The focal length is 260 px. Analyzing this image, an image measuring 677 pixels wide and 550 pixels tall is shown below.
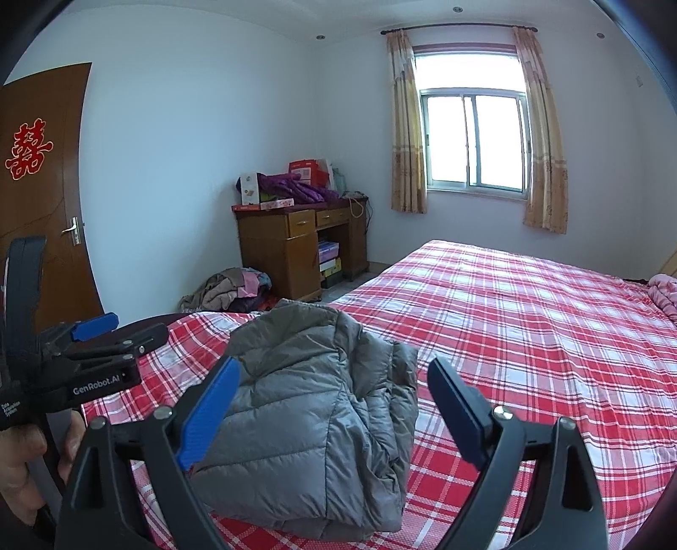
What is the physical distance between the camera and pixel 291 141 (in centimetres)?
219.1

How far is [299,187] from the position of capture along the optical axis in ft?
5.938

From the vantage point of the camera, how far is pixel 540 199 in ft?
4.770

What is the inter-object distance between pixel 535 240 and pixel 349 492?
7.577ft

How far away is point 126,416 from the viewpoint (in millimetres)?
302

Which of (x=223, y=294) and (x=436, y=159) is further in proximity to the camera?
(x=436, y=159)

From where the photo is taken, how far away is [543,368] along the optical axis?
37.8 centimetres

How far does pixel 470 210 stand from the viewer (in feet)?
6.349

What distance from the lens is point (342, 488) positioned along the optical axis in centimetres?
17.7

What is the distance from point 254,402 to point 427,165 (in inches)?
94.86

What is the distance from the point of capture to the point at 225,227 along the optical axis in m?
1.857

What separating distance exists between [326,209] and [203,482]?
1967 millimetres

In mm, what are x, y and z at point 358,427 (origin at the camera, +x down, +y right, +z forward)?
(136, 27, 228)

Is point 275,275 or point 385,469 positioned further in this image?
point 275,275

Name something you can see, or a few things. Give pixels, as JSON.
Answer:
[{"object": "wooden door", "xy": [38, 203]}]

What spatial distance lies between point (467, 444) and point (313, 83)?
3151 millimetres

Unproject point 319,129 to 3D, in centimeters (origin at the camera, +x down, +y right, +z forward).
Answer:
(-172.1, -12.5, 243.3)

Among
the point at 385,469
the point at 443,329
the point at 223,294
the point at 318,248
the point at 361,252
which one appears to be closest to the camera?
the point at 385,469
